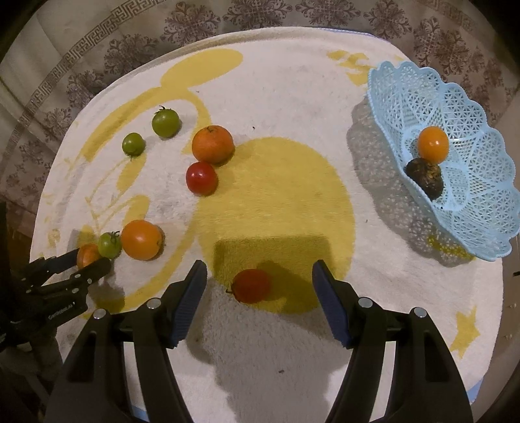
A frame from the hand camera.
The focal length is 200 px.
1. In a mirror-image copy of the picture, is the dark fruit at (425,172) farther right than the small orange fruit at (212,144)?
no
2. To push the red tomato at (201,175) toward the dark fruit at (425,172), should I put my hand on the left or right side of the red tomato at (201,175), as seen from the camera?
left
